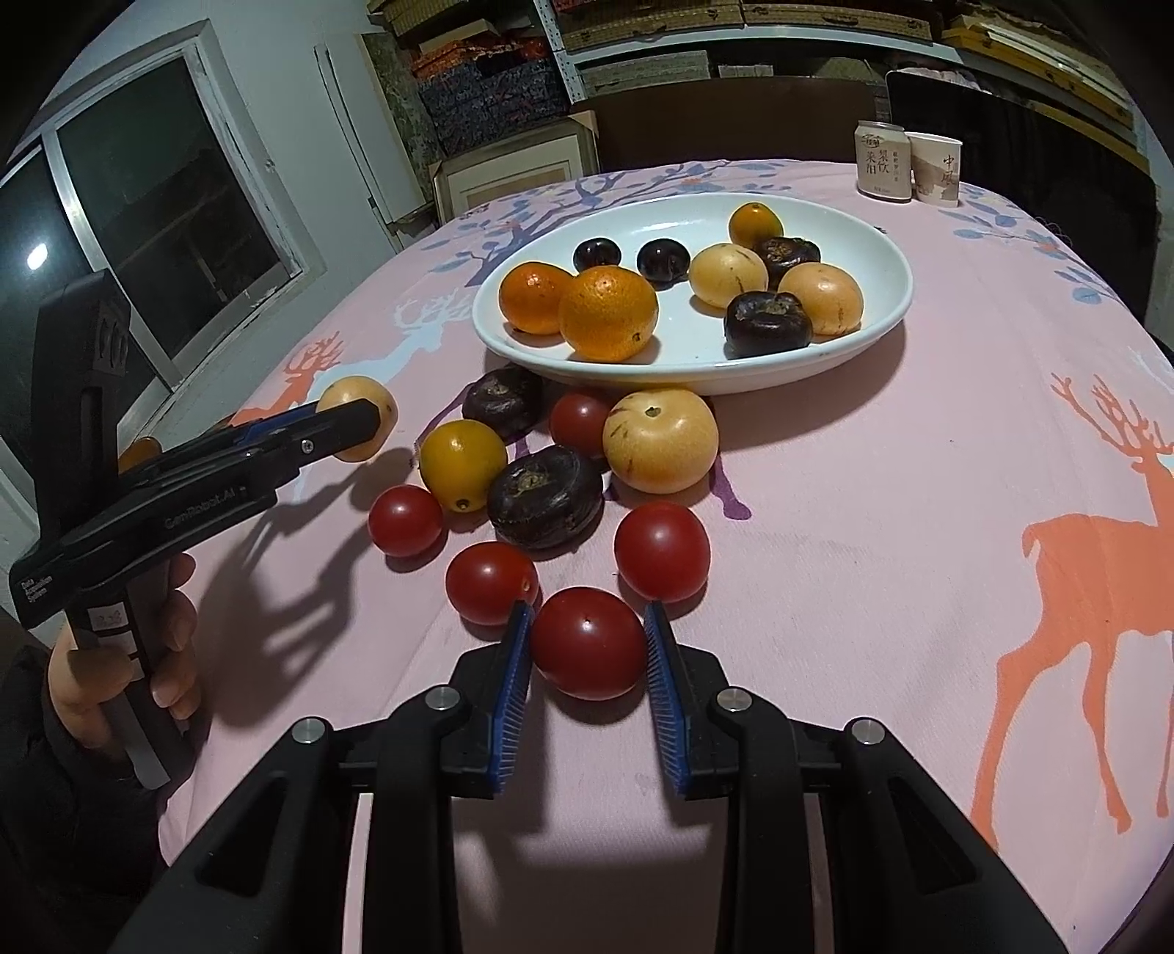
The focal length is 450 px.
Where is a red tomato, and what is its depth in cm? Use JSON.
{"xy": [588, 643], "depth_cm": 10.5}
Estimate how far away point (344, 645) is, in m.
0.161
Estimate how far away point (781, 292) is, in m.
0.179
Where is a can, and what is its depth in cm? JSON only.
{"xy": [883, 171], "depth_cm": 30.2}
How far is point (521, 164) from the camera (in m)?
1.150
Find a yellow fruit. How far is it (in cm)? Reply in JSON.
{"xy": [463, 463], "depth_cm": 16.8}
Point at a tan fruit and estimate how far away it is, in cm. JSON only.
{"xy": [661, 439], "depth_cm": 14.7}
